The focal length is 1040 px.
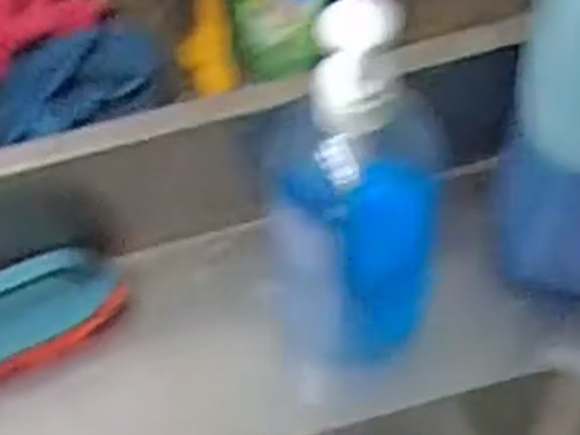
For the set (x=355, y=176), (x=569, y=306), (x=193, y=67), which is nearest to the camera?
(x=355, y=176)

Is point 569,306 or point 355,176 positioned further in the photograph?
point 569,306

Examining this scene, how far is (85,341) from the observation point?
0.649 meters

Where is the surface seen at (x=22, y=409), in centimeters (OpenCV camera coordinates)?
(-16.4, 11.8, 62.9)

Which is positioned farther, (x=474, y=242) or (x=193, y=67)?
(x=193, y=67)

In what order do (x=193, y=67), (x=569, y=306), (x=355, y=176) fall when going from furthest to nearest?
1. (x=193, y=67)
2. (x=569, y=306)
3. (x=355, y=176)

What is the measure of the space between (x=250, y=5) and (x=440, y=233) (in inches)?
8.28

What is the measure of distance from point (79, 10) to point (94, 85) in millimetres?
99

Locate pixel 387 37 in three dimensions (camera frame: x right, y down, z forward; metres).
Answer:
(0.043, -0.080, 0.465)

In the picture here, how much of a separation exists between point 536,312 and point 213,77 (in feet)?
0.893

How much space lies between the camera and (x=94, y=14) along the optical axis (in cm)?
77.9

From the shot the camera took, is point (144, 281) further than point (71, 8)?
No

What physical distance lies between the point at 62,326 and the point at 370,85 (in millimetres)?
276

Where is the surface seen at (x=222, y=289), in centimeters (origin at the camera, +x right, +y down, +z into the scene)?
(-4.4, 4.7, 67.5)

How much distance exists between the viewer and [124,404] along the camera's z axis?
65.5 cm

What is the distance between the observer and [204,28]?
2.497 ft

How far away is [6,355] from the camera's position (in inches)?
24.66

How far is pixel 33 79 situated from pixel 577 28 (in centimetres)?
37.6

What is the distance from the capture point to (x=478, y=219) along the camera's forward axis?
26.00 inches

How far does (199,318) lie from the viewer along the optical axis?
67.2 cm

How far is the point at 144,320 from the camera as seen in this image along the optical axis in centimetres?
66.2

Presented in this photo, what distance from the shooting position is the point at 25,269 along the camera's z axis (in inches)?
24.95

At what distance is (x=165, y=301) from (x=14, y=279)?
97 millimetres
